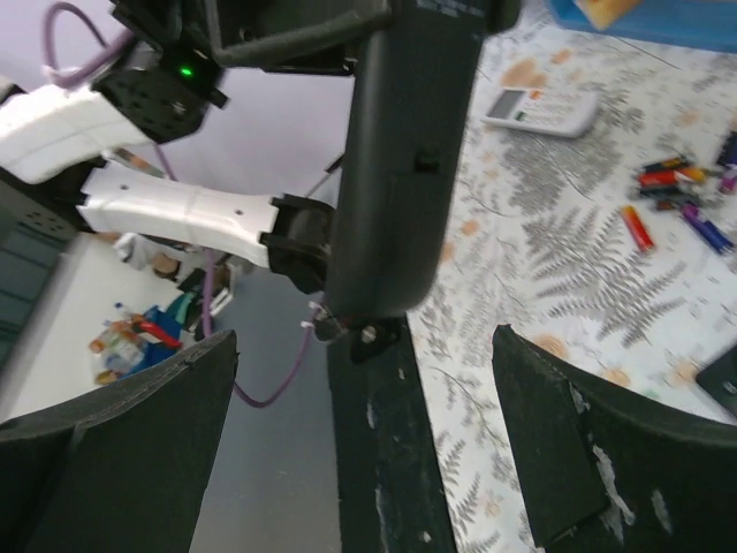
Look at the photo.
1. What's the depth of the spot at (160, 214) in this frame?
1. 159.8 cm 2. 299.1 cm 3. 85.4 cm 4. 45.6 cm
4
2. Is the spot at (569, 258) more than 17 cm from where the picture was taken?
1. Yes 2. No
1
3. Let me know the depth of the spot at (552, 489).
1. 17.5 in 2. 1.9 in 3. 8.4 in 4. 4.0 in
4
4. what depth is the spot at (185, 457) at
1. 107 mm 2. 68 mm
1
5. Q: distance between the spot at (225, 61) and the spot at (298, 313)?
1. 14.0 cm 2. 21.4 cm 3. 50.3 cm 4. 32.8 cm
3
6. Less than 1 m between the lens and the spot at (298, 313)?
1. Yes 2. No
1
